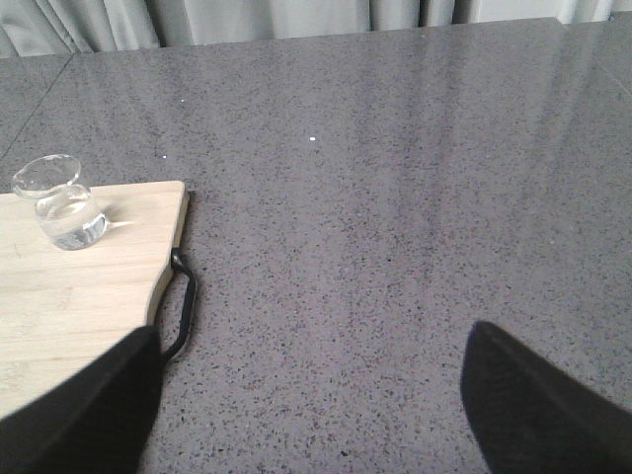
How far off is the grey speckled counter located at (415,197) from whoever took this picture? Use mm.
432 mm from the camera.
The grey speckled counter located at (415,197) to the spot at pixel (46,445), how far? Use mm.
Best guess: 388 mm.
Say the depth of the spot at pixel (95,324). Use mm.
335 mm or so.
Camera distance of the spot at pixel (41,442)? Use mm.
I'd estimate 68 mm.
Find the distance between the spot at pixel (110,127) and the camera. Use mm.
Close to 543 mm.
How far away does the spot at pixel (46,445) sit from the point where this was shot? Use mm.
That's 67 mm.
